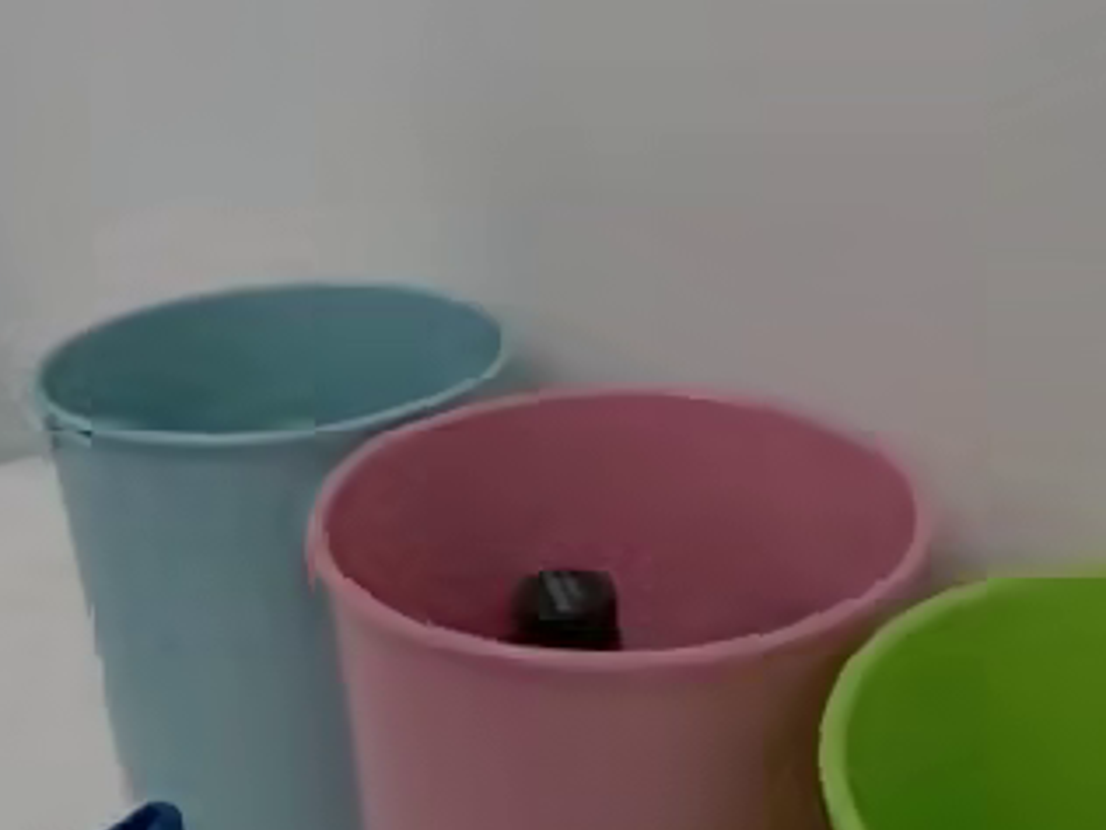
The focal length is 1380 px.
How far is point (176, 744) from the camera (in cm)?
47.3
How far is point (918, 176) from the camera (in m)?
0.396
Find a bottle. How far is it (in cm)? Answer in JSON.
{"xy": [547, 607], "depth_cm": 43.4}
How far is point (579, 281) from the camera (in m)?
0.510
